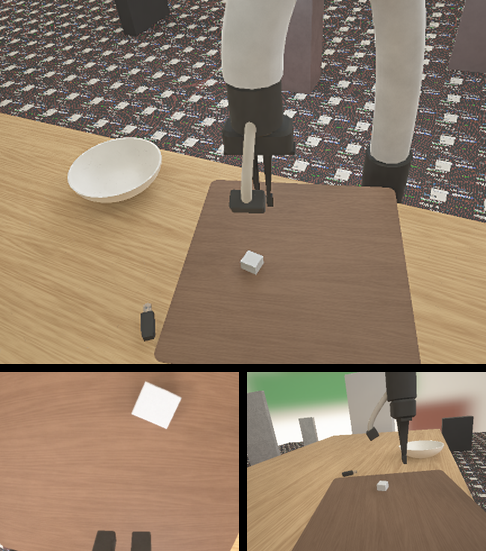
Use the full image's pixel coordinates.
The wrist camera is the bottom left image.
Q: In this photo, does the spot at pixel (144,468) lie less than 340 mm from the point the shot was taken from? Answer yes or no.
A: yes
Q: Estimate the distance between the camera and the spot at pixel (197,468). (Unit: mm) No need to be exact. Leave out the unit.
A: 154
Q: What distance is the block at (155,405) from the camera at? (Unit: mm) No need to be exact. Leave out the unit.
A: 122
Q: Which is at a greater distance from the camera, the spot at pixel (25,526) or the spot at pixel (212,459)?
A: spot at pixel (25,526)
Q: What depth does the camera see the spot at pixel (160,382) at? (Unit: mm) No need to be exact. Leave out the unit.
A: 133
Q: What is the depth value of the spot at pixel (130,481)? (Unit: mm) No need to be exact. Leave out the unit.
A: 167
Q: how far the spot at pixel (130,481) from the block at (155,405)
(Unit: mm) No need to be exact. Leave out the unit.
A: 75
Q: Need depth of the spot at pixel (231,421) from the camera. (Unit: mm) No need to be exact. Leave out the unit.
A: 134
